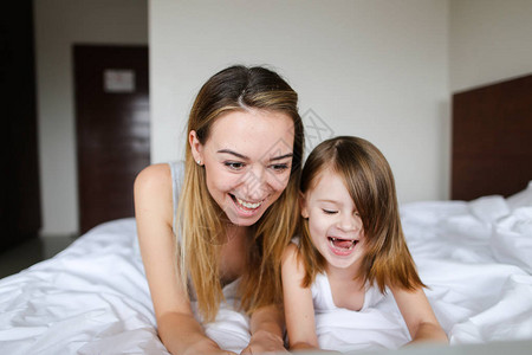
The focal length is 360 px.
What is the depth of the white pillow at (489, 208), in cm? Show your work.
Opposite edges: (469, 210), (510, 210)
True span ≈ 13.4 cm
Apparent span = 510 - 469 = 41 px
Depth = focal length × true span / apparent span = 360 × 13.4 / 41 = 117.7 cm
